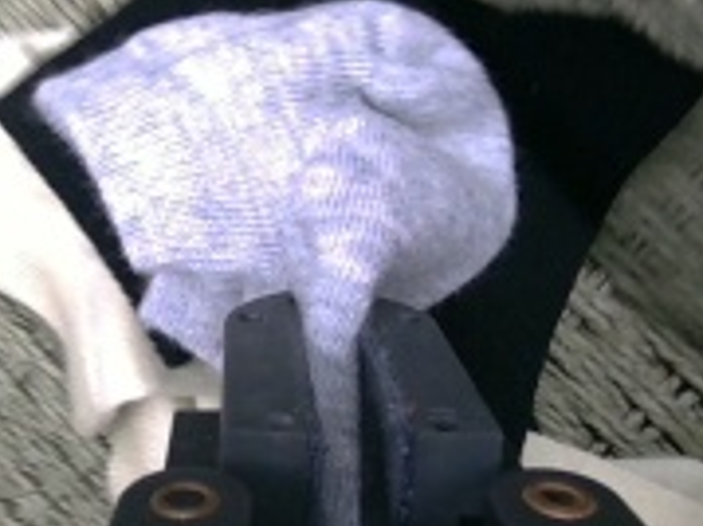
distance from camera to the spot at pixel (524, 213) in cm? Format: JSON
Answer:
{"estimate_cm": 18.2}
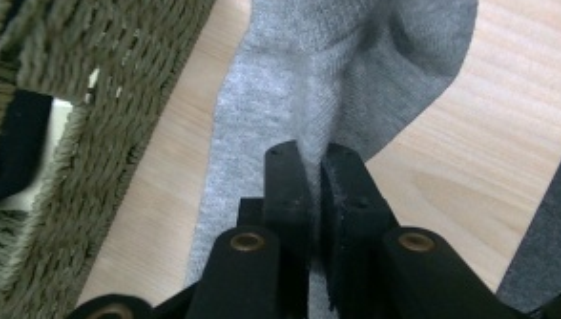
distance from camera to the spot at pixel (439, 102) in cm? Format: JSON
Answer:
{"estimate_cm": 20.7}
